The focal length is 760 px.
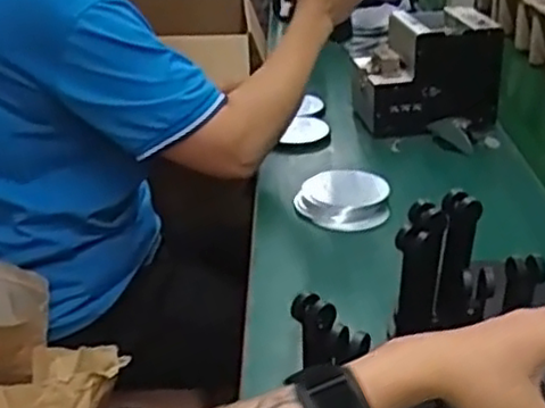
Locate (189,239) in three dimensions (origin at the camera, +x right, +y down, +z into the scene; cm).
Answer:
(-12.5, 5.3, 116.0)

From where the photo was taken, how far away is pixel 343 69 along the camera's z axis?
1262mm

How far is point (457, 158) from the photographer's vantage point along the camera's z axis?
1017 millimetres

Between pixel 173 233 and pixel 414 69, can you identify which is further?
pixel 173 233

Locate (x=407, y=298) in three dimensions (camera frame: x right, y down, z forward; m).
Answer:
(0.103, 0.072, 0.573)

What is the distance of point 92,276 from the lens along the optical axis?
100.4 cm

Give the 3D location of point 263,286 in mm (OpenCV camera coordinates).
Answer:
(-10, 92, 847)

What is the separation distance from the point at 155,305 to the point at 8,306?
7.53 inches

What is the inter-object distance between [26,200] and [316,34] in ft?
1.354

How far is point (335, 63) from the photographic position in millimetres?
1283

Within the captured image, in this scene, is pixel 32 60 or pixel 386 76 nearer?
pixel 32 60

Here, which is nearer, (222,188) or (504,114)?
(222,188)

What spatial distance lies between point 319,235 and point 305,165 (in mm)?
150

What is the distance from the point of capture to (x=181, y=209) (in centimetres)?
114.8

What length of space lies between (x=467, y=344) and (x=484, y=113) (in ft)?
2.245

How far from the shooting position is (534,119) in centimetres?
143.8

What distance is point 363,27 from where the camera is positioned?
158.8 cm

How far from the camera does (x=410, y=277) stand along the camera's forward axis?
57.1cm

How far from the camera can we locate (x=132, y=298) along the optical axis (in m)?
1.046

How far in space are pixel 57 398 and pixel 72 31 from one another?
1.276 feet

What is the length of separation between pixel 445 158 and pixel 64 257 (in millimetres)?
514

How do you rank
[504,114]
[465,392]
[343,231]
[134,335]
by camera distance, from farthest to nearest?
[504,114] > [134,335] > [343,231] > [465,392]

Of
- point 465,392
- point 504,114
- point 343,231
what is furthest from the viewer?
point 504,114
